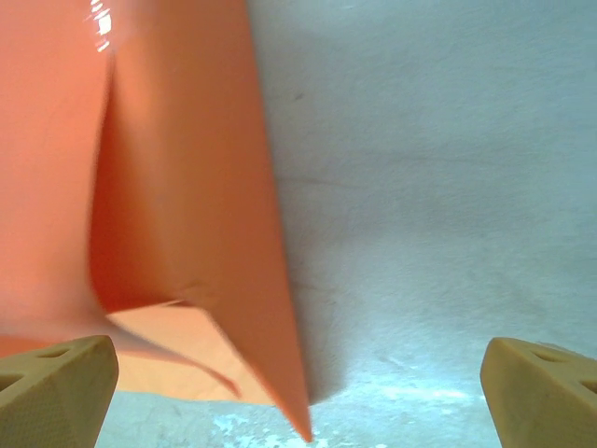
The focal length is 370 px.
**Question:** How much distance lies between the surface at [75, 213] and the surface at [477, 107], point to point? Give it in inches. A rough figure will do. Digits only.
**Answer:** 5

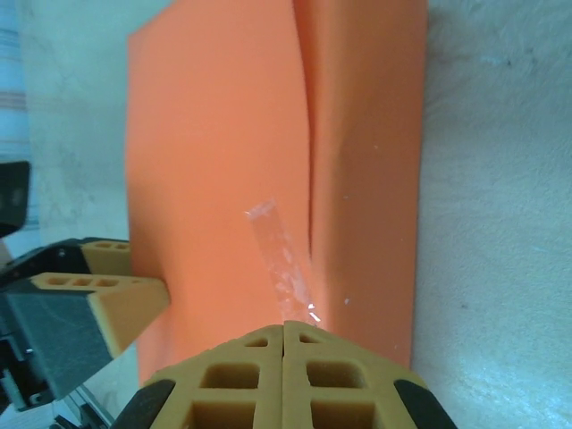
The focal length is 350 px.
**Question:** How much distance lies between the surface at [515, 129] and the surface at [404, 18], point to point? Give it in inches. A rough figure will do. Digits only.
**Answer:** 2

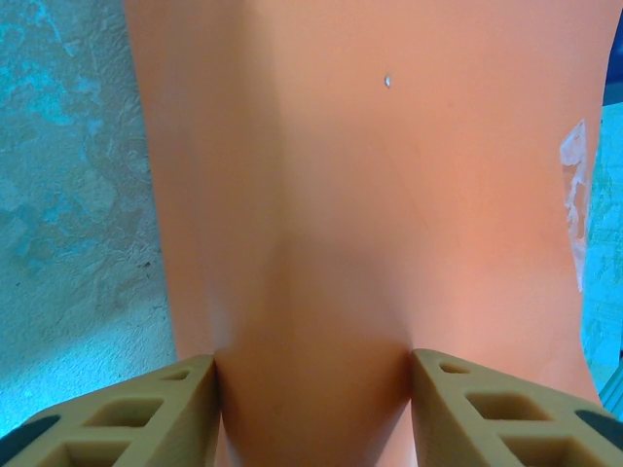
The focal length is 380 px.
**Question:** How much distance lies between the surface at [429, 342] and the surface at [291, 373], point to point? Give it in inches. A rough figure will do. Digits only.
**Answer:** 2

